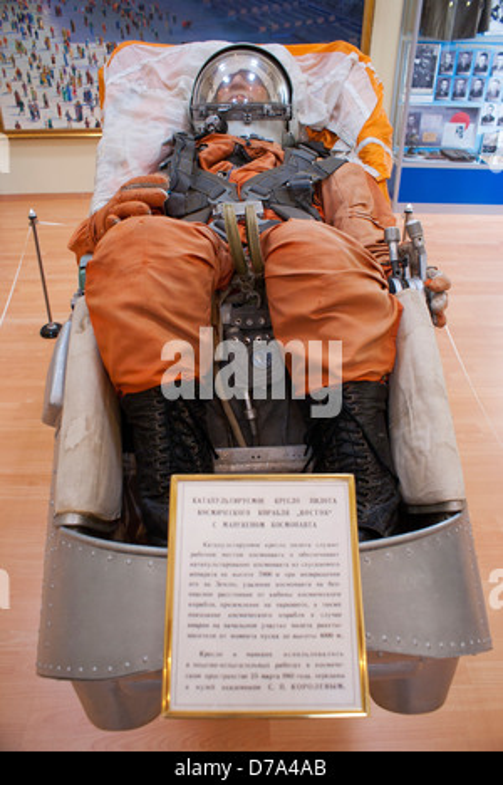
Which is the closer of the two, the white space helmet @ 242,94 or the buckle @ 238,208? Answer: The buckle is closer.
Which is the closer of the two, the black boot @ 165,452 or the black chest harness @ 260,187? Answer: The black boot is closer.
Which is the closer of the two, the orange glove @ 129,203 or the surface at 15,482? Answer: The orange glove @ 129,203 is closer.
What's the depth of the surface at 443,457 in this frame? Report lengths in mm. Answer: The camera is 1478 mm from the surface at 443,457.
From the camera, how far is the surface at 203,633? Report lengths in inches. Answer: Somewhere near 48.2 in.
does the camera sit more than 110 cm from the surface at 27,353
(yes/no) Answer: yes
